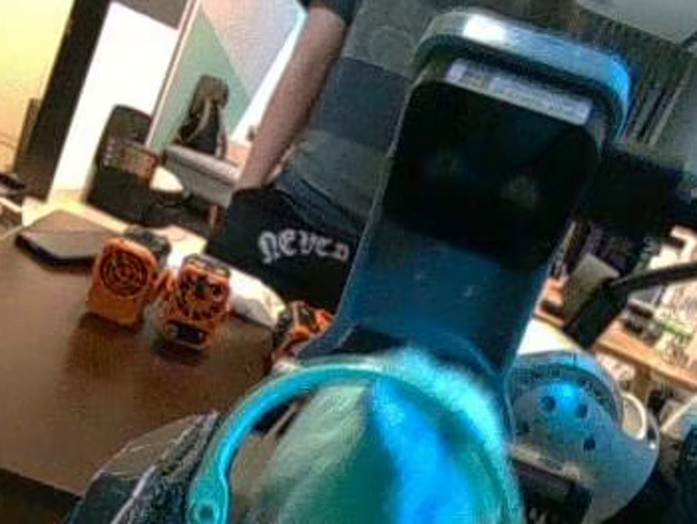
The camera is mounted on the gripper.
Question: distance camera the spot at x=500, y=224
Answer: Approx. 17.8 centimeters

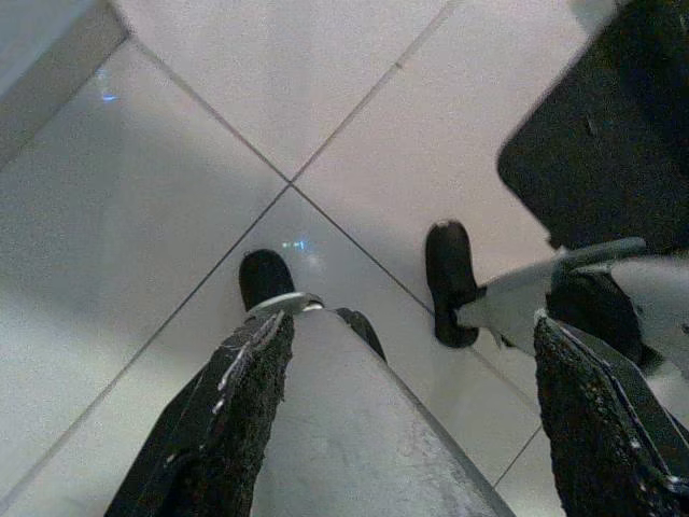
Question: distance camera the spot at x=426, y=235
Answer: Approx. 65.5 centimeters

